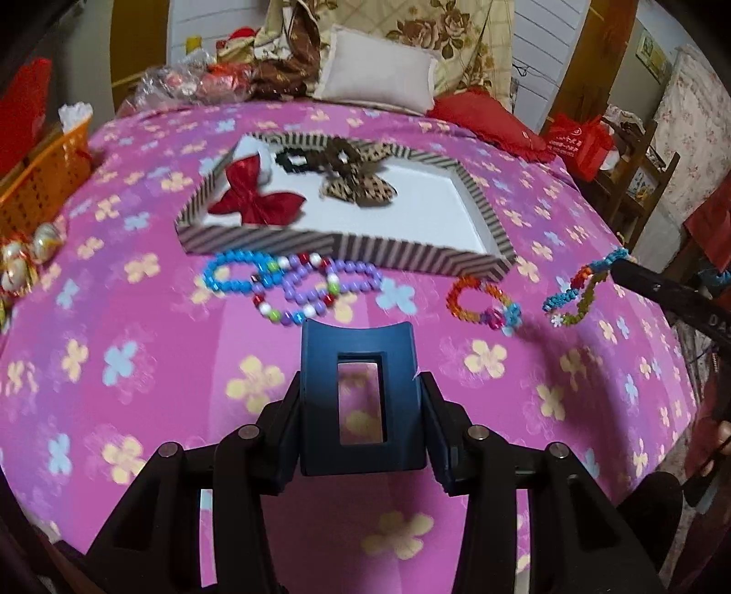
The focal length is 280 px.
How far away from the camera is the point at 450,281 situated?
0.265 meters

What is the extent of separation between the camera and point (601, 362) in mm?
243

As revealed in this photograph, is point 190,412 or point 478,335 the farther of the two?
point 478,335

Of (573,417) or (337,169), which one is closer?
(573,417)

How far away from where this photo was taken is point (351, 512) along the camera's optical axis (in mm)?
137

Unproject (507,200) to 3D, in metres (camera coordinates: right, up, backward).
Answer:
(0.244, 0.183, -0.416)

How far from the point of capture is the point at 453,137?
1.889ft

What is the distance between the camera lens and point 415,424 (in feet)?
0.321

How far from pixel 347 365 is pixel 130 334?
0.598ft

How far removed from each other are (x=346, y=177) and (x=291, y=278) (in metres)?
0.164

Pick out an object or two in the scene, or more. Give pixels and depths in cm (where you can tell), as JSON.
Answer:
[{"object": "orange bracelet", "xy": [480, 302]}, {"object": "black scrunchie", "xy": [297, 160], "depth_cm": 35.1}, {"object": "bed", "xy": [137, 366], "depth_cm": 15.8}, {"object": "red bow", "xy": [256, 199], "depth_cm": 25.3}, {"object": "dark blue hair clip", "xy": [361, 398], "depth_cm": 18.3}, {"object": "blue-and-green bead bracelet", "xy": [578, 293]}]

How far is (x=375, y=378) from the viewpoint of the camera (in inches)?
7.63

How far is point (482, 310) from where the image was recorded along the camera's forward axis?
251 millimetres

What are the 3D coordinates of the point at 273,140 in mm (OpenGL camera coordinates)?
(-134, 241, -340)

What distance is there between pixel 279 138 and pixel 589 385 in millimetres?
501

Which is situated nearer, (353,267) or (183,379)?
(183,379)

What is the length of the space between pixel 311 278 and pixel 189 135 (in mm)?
454

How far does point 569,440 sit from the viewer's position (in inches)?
7.17
